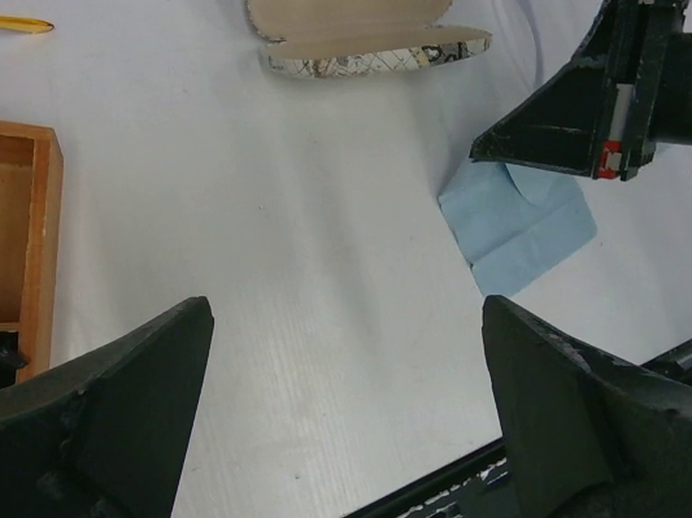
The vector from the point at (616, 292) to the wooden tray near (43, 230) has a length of 41.1 centimeters.
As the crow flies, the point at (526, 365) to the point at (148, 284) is 22.0 centimeters.
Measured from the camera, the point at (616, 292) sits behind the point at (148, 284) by 14.5 centimeters.
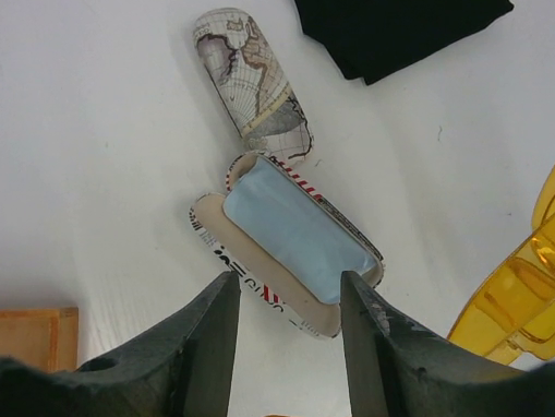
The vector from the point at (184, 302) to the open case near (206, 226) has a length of 7.7 centimeters.
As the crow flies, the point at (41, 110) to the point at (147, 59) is 10.1 centimeters.
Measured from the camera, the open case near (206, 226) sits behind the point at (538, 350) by 11.6 centimeters.
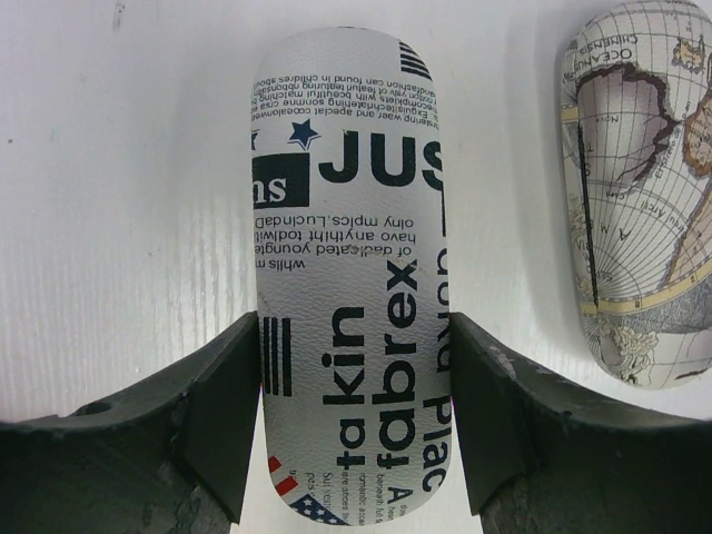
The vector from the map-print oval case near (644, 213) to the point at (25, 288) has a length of 24.4 centimeters.
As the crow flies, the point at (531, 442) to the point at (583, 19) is 18.8 centimeters.
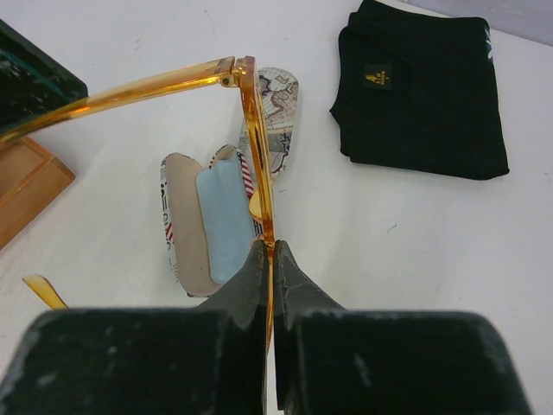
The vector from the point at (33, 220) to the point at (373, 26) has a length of 51.2 centimeters.
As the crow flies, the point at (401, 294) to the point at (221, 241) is 20.4 centimeters.
